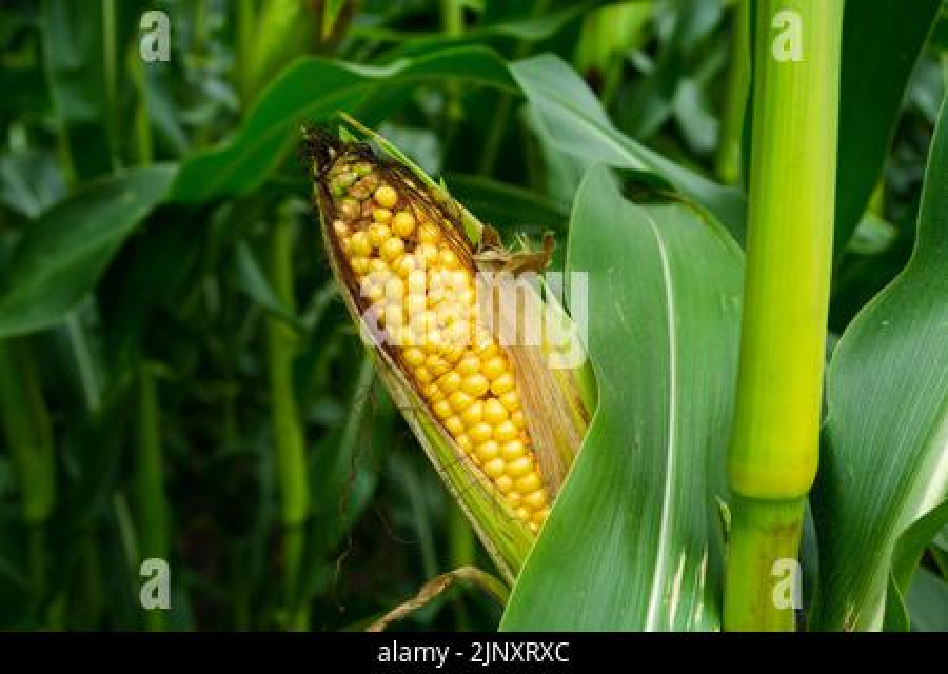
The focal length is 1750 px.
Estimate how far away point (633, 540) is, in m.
0.627
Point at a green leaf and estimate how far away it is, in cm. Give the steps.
Location: (645, 424)
Endpoints: (620, 626), (666, 205)
Apparent size = √((666 - 620)² + (626 - 205)²) = 424 px
Physical size ≈ 15.8 cm
Depth = focal length × physical size / apparent size = 1750 × 15.8 / 424 = 65.2 cm
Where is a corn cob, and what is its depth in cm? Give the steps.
Location: (447, 340)
Endpoints: (346, 116), (544, 521)
Apparent size = √((544 - 346)² + (521 - 116)²) = 451 px
Physical size ≈ 16.1 cm
Depth = focal length × physical size / apparent size = 1750 × 16.1 / 451 = 62.5 cm
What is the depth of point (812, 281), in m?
0.563
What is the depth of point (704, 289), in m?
0.714
